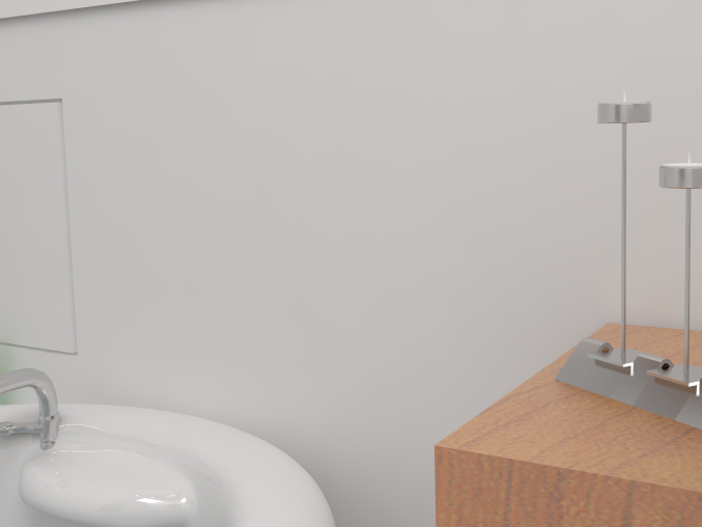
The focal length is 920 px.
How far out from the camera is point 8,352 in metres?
1.28

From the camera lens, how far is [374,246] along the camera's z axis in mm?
948

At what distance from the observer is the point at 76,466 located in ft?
3.27

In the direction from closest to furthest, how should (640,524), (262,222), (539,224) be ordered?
1. (640,524)
2. (539,224)
3. (262,222)

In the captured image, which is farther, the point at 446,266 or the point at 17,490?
the point at 17,490

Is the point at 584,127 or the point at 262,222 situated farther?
the point at 262,222

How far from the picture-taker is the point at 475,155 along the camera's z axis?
2.87 feet

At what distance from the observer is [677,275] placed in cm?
80

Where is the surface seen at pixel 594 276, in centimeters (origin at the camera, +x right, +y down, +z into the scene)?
(22, 1, 83)

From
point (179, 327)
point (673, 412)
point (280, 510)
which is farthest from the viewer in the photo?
point (179, 327)

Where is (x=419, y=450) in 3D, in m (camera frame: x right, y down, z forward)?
(0.07, 0.19, 0.96)

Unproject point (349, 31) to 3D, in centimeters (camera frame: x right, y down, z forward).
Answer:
(0, -24, 93)

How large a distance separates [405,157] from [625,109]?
344 mm

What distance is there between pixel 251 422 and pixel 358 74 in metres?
0.42

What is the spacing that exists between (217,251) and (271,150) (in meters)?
0.14

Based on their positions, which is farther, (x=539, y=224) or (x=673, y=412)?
(x=539, y=224)

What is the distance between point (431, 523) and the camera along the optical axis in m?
0.96

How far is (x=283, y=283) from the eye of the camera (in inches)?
40.0

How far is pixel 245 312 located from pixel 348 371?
15 cm

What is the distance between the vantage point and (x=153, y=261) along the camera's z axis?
3.64 ft

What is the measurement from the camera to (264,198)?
1.01m

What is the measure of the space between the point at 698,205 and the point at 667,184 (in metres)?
0.24

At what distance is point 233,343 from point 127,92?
1.08 ft
